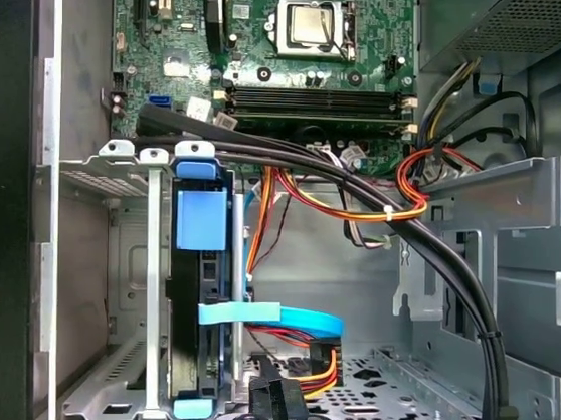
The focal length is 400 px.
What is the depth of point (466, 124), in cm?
33.8
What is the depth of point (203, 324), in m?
0.163
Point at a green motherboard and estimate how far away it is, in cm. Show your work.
Pixel: (163, 57)
Opposite edges: (113, 63), (413, 63)
Span in the image = 413 - 113 = 300 px
True span ≈ 24.5 cm
Depth = focal length · true span / span in the image = 400 · 24.5 / 300 = 32.7 cm
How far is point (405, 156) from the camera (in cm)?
32.4
